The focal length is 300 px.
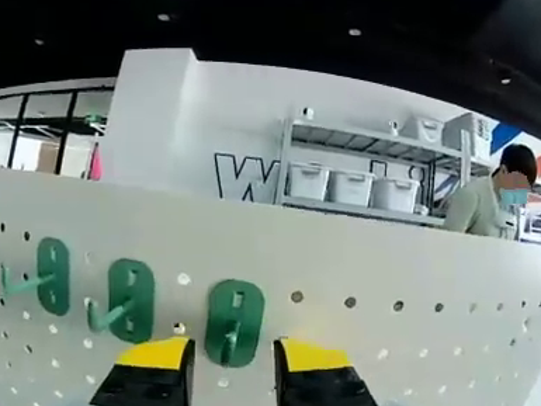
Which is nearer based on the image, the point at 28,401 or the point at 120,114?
the point at 28,401

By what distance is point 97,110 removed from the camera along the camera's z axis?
3070 mm

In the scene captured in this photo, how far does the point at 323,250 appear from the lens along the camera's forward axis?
0.424 ft

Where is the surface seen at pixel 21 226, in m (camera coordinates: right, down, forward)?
(-0.142, 0.015, 0.127)

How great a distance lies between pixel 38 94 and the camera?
3.077 m

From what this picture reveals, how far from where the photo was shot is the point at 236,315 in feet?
0.417

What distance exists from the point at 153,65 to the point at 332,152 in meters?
1.858

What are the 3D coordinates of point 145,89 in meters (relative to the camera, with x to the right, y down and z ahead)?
(-1.130, -1.066, 2.437)

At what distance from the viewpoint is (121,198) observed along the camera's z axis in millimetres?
128

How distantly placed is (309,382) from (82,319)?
12.1 centimetres

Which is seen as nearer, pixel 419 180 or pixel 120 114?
pixel 120 114

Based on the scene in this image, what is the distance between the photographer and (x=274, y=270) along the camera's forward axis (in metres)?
0.129

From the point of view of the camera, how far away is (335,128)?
2.125 m

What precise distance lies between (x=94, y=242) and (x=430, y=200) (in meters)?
2.945

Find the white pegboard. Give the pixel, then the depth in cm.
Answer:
(353, 319), 12.9 cm

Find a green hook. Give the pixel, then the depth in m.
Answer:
(235, 325), 0.127 m

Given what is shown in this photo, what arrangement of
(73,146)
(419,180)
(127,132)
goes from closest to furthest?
(127,132)
(419,180)
(73,146)

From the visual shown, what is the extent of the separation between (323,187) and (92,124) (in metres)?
2.900

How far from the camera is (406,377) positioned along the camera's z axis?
0.422 ft
